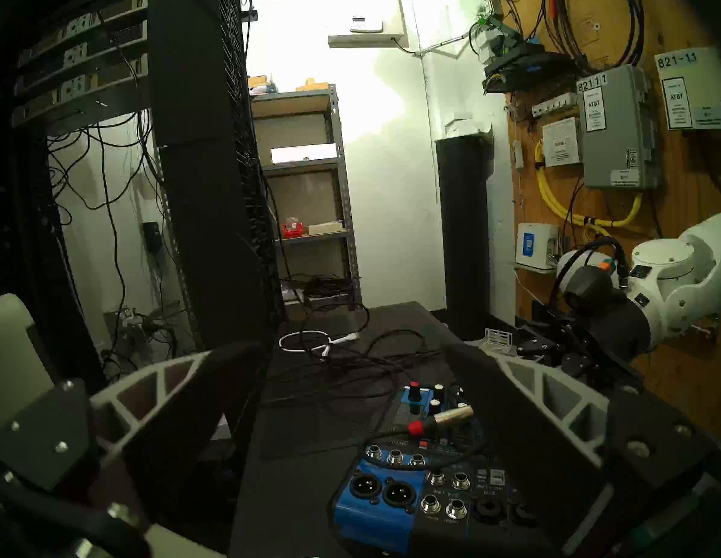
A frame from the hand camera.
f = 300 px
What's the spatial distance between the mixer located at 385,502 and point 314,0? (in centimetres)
227.7
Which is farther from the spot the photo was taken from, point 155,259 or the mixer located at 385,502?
point 155,259
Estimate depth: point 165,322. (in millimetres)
1623
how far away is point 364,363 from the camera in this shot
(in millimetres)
453
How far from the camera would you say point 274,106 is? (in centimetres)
144.6
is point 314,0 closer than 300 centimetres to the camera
Yes
